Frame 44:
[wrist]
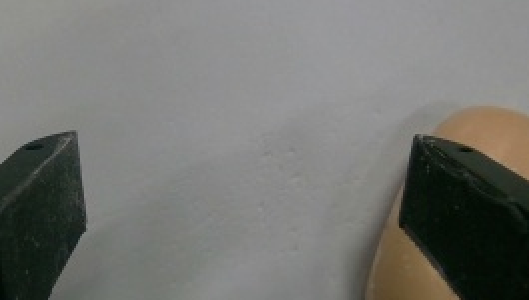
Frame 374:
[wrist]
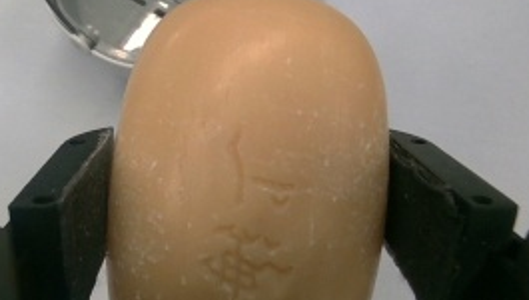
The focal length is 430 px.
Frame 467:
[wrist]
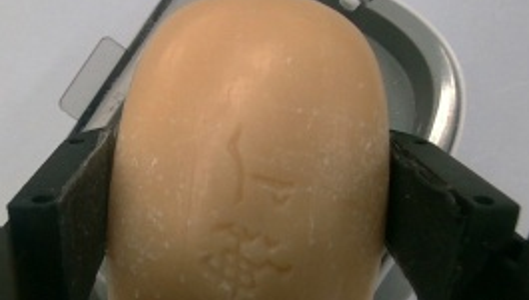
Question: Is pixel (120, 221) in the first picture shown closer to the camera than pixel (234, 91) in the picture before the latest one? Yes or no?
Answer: no

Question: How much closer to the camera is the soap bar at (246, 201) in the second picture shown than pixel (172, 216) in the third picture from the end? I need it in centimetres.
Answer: 5.7

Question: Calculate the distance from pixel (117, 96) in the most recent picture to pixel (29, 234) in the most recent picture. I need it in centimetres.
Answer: 4.4

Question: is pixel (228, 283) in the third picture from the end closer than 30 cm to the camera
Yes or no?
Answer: yes

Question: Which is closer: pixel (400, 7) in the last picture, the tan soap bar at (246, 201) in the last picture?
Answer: tan soap bar at (246, 201) in the last picture

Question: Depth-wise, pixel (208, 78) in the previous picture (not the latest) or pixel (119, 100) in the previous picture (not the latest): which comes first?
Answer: pixel (208, 78) in the previous picture (not the latest)

